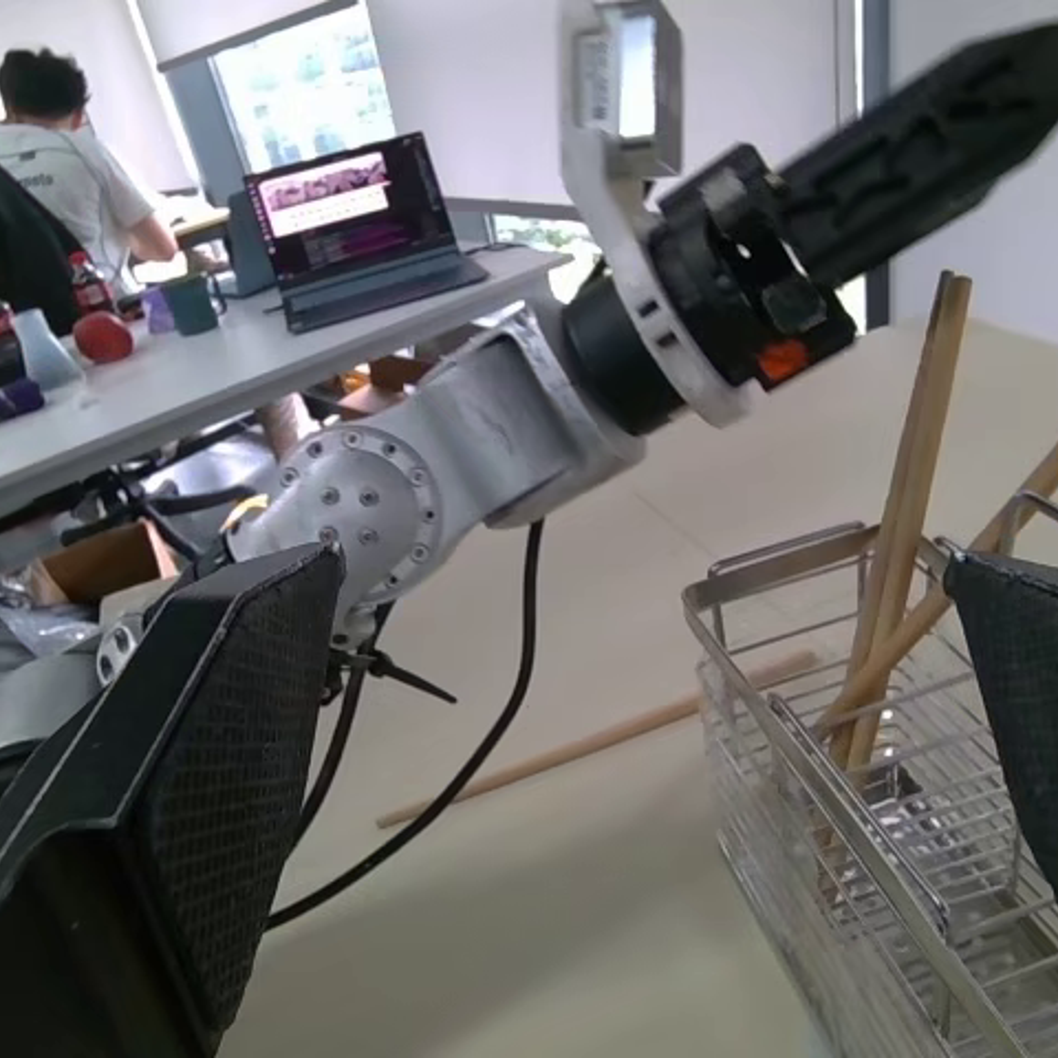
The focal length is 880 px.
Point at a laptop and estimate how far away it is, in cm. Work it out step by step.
Location: (358, 232)
Edge pixels: (269, 257), (447, 205)
Size in the image = sqrt((447 - 269)**2 + (257 - 205)**2) = 185 px
Actual size ~ 31.0 cm
Distance from the camera = focal length * actual size / size in the image = 880 * 31.0 / 185 = 147.5 cm
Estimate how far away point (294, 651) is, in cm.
8.8
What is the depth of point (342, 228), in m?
1.454
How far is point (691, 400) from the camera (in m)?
0.233
